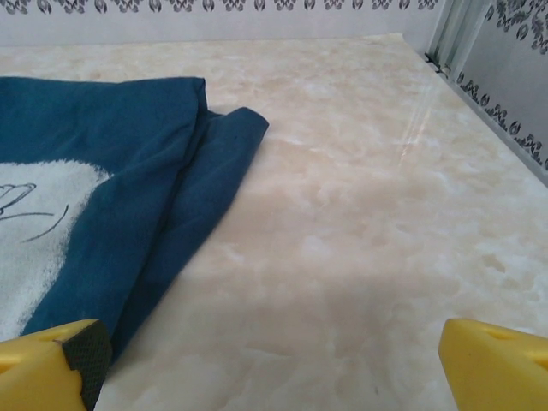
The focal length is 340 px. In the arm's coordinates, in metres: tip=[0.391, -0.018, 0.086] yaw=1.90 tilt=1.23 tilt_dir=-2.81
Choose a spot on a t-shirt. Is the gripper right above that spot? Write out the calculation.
T-shirt: at (128, 145)
Spot straight below the gripper: (273, 409)
Gap right in the picture: about -0.091 m
Gap up in the picture: about 0.138 m
Picture right, in the arm's axes = (cos(yaw), sin(yaw)) = (cos(1.90), sin(1.90)) = (-0.323, 0.946)
Picture up, in the arm's axes = (-sin(yaw), cos(yaw)) = (-0.946, -0.323)
Move = gap right * picture right + gap up * picture up = -0.091 * (-0.323, 0.946) + 0.138 * (-0.946, -0.323) = (-0.101, -0.131) m
New position = tip + move = (0.391, -0.018) + (-0.101, -0.131) = (0.290, -0.149) m
Length of the move = sqrt((-0.101)^2 + (-0.131)^2) = 0.165 m
Lined up (within 0.02 m)? 0.165 >= 0.02, so no
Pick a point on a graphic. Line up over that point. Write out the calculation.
Graphic: at (34, 240)
Spot straight below the gripper: (273, 409)
Gap right in the picture: about -0.115 m
Gap up in the picture: about 0.062 m
Picture right, in the arm's axes = (cos(yaw), sin(yaw)) = (cos(1.90), sin(1.90)) = (-0.323, 0.946)
Picture up, in the arm's axes = (-sin(yaw), cos(yaw)) = (-0.946, -0.323)
Move = gap right * picture right + gap up * picture up = -0.115 * (-0.323, 0.946) + 0.062 * (-0.946, -0.323) = (-0.022, -0.129) m
New position = tip + move = (0.391, -0.018) + (-0.022, -0.129) = (0.369, -0.147) m
Length of the move = sqrt((-0.022)^2 + (-0.129)^2) = 0.131 m
Lined up to begin with (within 0.02 m)? 0.131 >= 0.02, so no
